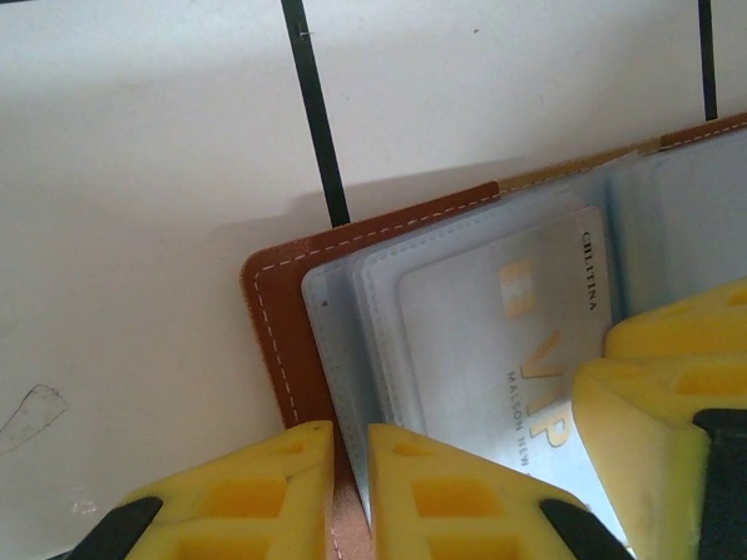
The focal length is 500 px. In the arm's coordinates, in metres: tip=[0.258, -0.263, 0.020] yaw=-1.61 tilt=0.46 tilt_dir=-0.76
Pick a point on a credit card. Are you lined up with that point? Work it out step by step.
Credit card: at (509, 326)
Going straight down, the gripper lands at: (346, 440)
Gap right in the picture ≈ 0.032 m
Gap up in the picture ≈ 0.021 m
Picture right, in the arm's axes = (cos(yaw), sin(yaw)) = (cos(-1.61), sin(-1.61)) = (-0.039, -0.999)
Picture up, in the arm's axes = (-sin(yaw), cos(yaw)) = (0.999, -0.039)
Move = gap right * picture right + gap up * picture up = 0.032 * (-0.039, -0.999) + 0.021 * (0.999, -0.039) = (0.020, -0.033) m
New position = tip + move = (0.258, -0.263) + (0.020, -0.033) = (0.278, -0.296) m
Distance to move = sqrt(0.020^2 + (-0.033)^2) = 0.039 m
Lined up (within 0.02 m)? 0.039 >= 0.02, so no
